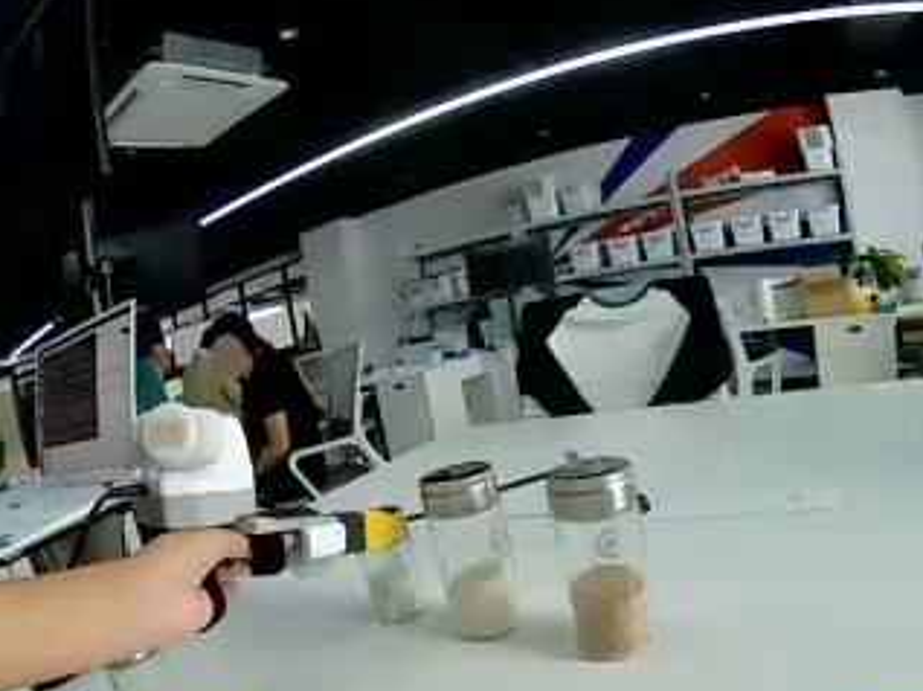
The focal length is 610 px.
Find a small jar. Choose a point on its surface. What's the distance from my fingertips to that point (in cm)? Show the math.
Where the fingertips would meet: pixel (597, 688), depth ≈ 12.8 cm
Small jar: pixel (460, 497), depth ≈ 40.3 cm
Ahead = object depth - fingertip depth = 40.3 - 12.8 = 27.5 cm
Right of the fingertips ≈ -6.8 cm
Down from the fingertips ≈ -1.6 cm
Distance = √(ahead² + right² + down²) = √(27.5² + (-6.8)² + (-1.6)²) = 28.4 cm
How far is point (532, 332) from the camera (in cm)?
136.8
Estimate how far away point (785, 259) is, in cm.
441.9
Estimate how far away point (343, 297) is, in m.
5.514
